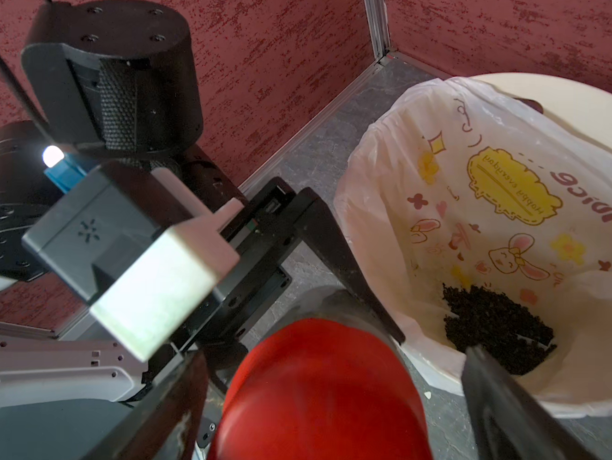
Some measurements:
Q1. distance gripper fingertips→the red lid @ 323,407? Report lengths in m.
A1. About 0.013m from the red lid @ 323,407.

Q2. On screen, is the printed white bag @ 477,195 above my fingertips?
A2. Yes.

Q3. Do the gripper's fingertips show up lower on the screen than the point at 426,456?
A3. No.

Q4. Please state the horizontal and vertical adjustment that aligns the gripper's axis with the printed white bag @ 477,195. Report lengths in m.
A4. You'd move 0.166m to the right and 0.074m down.

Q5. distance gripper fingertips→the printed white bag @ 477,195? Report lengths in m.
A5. About 0.318m from the printed white bag @ 477,195.

